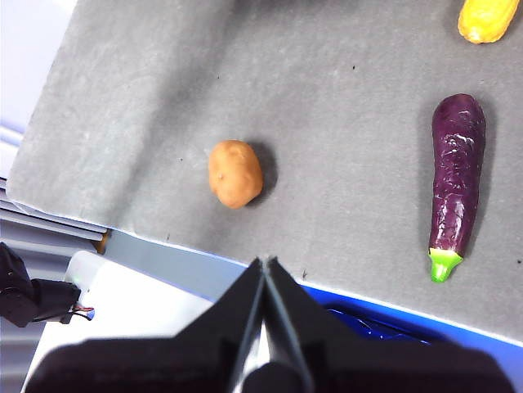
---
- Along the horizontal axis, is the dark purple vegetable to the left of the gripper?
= no
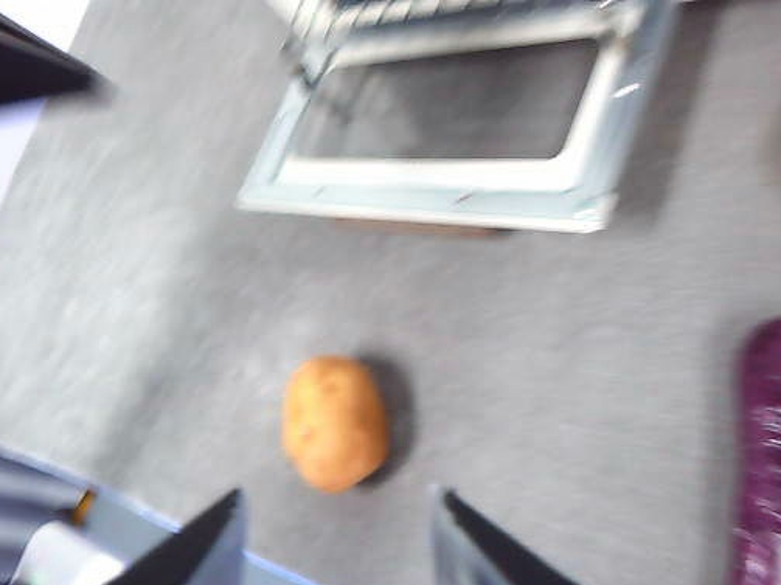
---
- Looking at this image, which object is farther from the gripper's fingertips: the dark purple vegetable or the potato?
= potato
